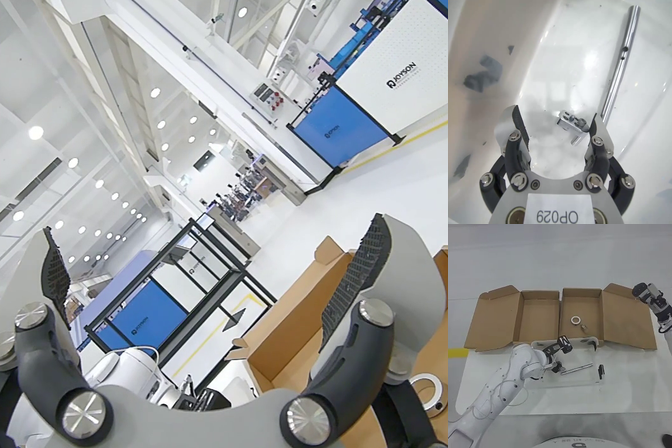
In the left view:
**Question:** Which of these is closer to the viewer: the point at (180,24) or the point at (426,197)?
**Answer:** The point at (426,197)

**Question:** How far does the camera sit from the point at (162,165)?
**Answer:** 20.1 ft

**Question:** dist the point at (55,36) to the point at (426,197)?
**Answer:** 13.1 ft

